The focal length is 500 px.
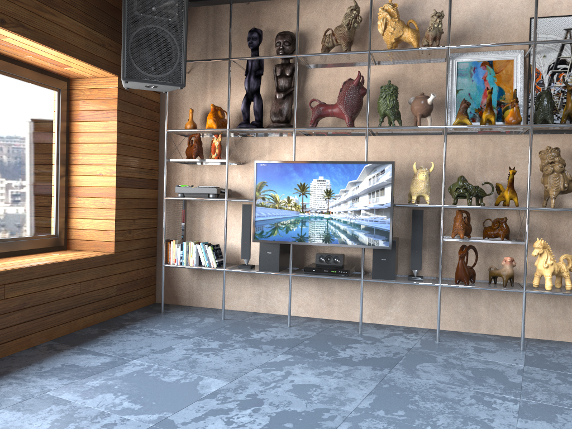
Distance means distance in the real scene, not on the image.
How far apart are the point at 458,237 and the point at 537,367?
108 centimetres

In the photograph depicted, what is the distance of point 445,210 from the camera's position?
393cm

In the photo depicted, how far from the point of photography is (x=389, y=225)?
3.57 m

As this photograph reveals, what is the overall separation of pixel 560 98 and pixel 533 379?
205cm

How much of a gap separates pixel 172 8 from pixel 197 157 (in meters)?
1.35

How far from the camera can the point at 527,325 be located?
149 inches

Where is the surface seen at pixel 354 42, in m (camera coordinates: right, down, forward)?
(0.57, -1.42, 4.11)

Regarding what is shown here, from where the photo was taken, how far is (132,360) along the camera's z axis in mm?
3003

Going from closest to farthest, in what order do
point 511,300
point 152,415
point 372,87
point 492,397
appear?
point 152,415 → point 492,397 → point 511,300 → point 372,87

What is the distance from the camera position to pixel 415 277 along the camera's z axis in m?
3.73

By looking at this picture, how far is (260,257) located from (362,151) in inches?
47.8

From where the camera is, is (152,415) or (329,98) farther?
(329,98)

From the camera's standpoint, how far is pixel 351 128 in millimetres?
3751

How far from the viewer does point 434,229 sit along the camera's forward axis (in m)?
3.96

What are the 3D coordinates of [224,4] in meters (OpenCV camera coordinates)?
(-0.50, -1.69, 4.00)

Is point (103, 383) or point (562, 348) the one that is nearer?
point (103, 383)

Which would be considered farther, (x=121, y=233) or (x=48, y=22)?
(x=121, y=233)

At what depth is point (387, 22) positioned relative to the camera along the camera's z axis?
12.5ft

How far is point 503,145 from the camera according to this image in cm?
381

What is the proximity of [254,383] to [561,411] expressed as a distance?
1.54 meters

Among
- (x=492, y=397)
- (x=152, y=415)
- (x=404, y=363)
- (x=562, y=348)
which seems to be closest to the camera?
(x=152, y=415)

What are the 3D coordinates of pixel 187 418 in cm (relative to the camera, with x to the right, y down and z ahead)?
(-44, 92, 223)

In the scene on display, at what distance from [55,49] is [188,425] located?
2577 millimetres
